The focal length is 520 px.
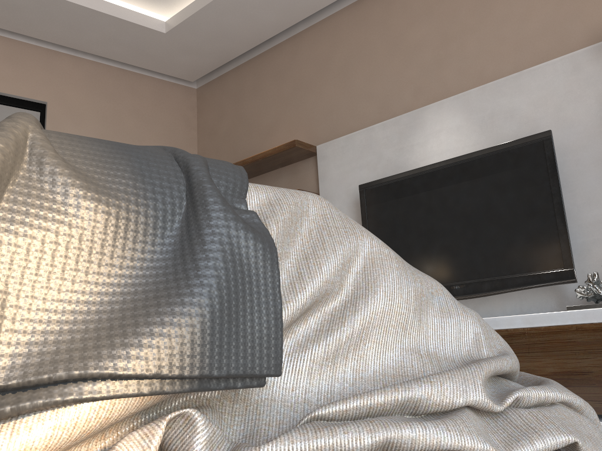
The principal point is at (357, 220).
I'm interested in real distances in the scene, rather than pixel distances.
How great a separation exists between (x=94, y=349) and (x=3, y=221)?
11 cm

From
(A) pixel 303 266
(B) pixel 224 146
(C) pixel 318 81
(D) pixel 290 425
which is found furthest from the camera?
(B) pixel 224 146

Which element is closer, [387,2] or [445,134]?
[445,134]

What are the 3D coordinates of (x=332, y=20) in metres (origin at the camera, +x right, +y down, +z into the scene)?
(-0.17, -1.36, 3.52)

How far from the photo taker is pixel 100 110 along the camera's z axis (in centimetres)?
382

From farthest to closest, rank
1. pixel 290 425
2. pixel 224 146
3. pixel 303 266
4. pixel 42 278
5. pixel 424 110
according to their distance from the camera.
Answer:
pixel 224 146 > pixel 424 110 > pixel 303 266 > pixel 290 425 > pixel 42 278

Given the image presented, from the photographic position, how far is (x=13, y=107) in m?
3.48

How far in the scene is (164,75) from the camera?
4.23 m

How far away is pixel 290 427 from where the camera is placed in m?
0.49

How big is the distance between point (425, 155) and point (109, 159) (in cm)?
251

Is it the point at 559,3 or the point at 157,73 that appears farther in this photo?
the point at 157,73

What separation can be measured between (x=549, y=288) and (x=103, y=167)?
2255mm

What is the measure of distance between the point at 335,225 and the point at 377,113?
2636mm

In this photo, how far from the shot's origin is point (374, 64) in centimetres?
325

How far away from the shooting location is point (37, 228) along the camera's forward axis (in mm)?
388

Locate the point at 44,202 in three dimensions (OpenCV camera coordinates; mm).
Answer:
(-244, -14, 403)

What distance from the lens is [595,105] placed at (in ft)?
7.76

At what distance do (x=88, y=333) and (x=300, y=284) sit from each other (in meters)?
0.21

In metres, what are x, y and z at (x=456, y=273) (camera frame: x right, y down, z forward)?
(0.48, 0.26, 2.54)

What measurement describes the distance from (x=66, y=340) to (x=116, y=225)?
0.34ft

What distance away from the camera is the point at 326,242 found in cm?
61

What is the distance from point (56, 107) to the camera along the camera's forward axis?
11.8 feet
